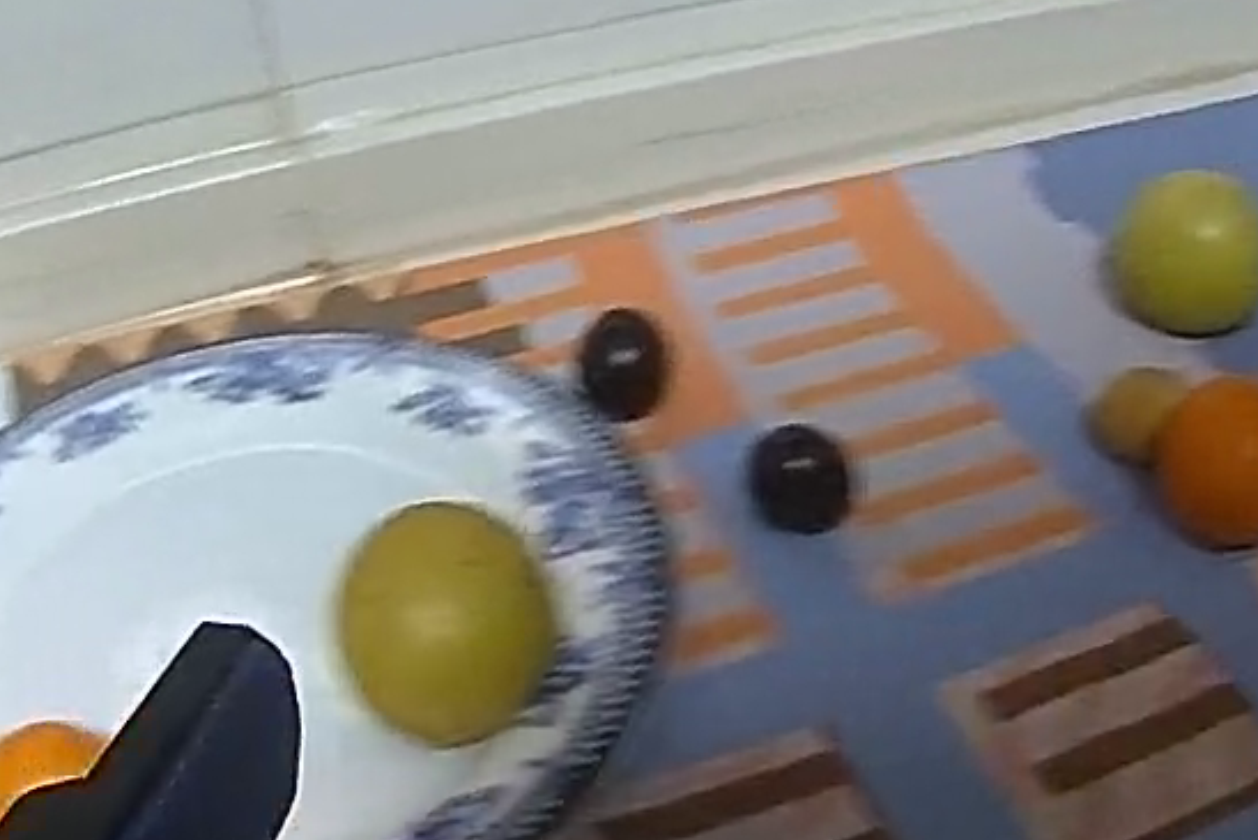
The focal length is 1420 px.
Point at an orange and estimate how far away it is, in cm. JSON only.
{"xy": [1233, 445], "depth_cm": 32.0}
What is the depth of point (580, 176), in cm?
47.3
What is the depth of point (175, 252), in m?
0.43
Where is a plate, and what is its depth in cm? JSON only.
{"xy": [198, 486], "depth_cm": 35.5}
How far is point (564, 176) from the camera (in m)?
0.47
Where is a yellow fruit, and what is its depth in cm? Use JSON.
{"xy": [442, 611], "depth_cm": 26.8}
